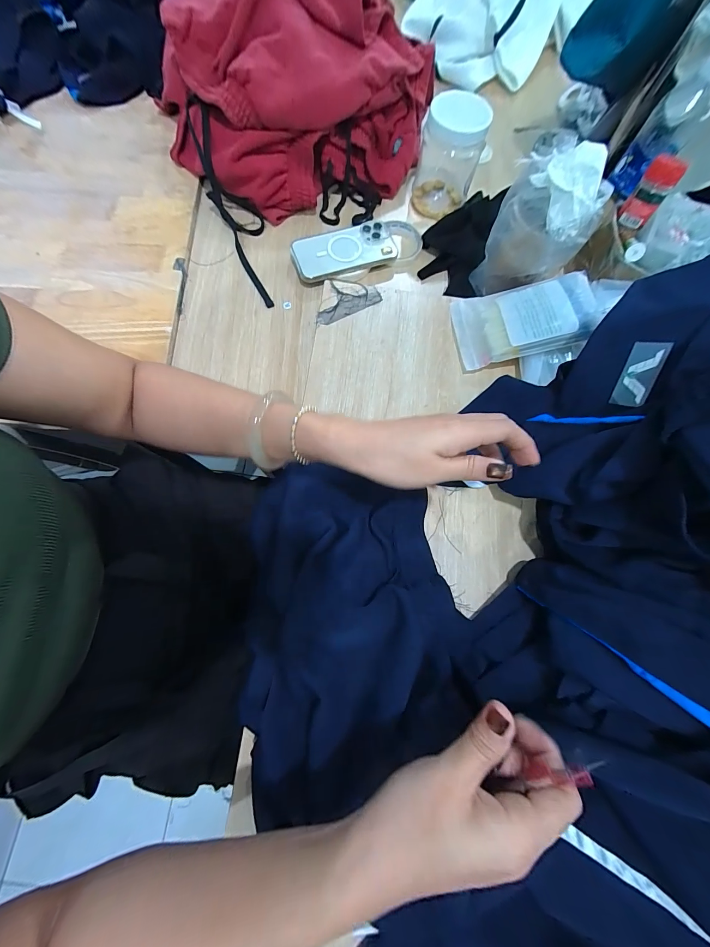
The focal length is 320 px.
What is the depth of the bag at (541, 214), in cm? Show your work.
Endpoints: (568, 132), (496, 293)
Actual size ≈ 22.5 cm
Size in the image = √((568 − 496)² + (293 − 132)²) = 176 px
Depth = focal length × actual size / size in the image = 320 × 22.5 / 176 = 40.9 cm
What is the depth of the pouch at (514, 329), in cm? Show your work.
Endpoints: (454, 337), (595, 305)
Actual size ≈ 19.4 cm
Size in the image = √((595 − 454)² + (337 − 305)²) = 145 px
Depth = focal length × actual size / size in the image = 320 × 19.4 / 145 = 42.8 cm
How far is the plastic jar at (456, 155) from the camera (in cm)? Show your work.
Endpoints: (466, 91), (430, 219)
Actual size ≈ 21.4 cm
Size in the image = √((466 − 430)² + (219 − 91)²) = 133 px
Depth = focal length × actual size / size in the image = 320 × 21.4 / 133 = 51.5 cm
